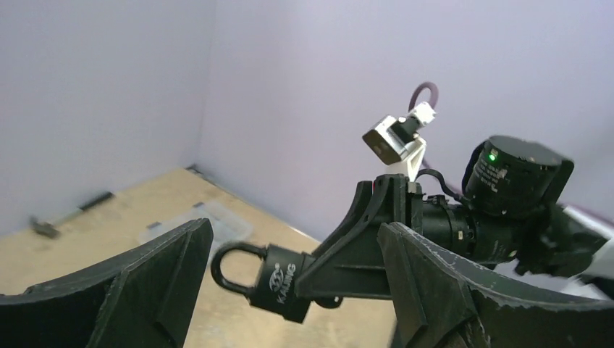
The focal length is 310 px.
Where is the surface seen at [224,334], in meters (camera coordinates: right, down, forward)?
(-0.148, 0.271, 0.528)

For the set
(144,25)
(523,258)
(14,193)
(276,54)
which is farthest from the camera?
(276,54)

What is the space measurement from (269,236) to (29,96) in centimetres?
53.2

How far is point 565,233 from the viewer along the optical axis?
27.3cm

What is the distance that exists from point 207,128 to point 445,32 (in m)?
0.668

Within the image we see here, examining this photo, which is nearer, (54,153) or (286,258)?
(286,258)

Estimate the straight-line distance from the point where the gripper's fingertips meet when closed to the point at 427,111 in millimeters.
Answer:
194

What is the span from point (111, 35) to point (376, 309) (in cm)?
76.5

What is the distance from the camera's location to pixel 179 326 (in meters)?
0.113

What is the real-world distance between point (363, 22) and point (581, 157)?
47.9cm

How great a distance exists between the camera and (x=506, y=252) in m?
0.280

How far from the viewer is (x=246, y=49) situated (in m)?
0.779

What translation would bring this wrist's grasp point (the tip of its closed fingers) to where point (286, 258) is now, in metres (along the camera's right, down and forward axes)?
(-0.013, 0.045, 0.113)

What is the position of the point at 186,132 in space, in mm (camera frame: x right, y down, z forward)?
(-355, -122, 886)

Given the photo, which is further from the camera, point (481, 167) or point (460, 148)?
point (460, 148)

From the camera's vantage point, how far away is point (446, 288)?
8.1 cm

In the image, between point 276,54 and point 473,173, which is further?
point 276,54

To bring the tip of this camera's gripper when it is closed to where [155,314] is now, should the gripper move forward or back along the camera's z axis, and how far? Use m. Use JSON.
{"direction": "back", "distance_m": 0.053}

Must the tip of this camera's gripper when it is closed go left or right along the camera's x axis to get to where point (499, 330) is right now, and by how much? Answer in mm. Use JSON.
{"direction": "right", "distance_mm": 43}

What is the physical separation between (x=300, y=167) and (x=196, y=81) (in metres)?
0.362

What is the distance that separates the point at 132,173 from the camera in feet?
2.549

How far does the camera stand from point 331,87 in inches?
28.09

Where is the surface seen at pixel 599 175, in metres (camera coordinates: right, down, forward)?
(0.513, 0.000, 0.548)

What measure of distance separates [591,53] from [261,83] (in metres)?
0.649

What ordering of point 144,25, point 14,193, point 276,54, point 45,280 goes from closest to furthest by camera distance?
point 45,280 → point 14,193 → point 144,25 → point 276,54

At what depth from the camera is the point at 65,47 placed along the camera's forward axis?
529 mm

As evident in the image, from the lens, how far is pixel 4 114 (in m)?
0.495
